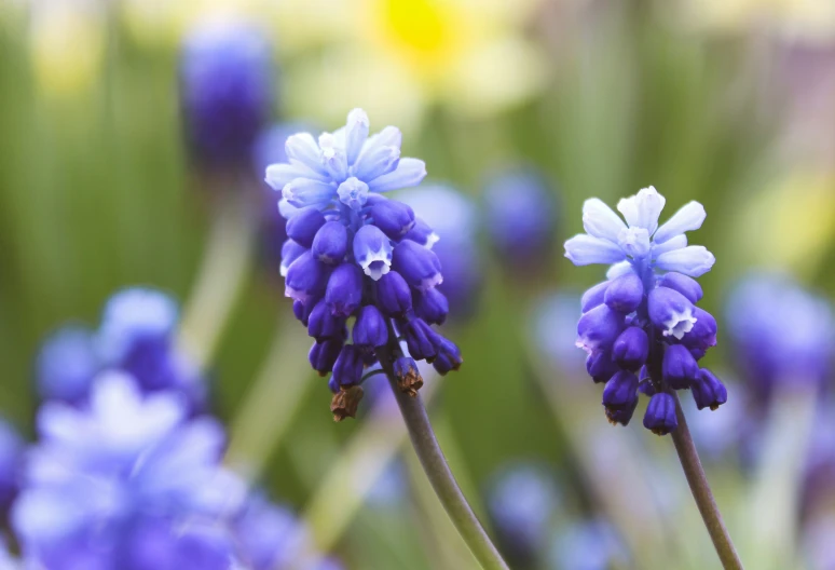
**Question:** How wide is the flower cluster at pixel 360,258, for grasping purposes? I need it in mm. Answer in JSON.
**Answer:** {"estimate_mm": 18}

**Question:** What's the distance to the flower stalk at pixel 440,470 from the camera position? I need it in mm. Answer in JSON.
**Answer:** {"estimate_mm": 160}

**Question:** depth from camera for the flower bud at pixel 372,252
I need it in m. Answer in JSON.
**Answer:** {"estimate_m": 0.173}

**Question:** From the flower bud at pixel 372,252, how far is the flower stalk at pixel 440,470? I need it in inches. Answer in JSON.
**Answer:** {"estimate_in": 1.1}

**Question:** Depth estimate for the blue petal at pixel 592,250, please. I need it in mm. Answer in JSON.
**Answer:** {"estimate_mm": 168}

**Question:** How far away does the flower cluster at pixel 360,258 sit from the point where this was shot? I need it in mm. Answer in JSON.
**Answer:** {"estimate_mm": 172}

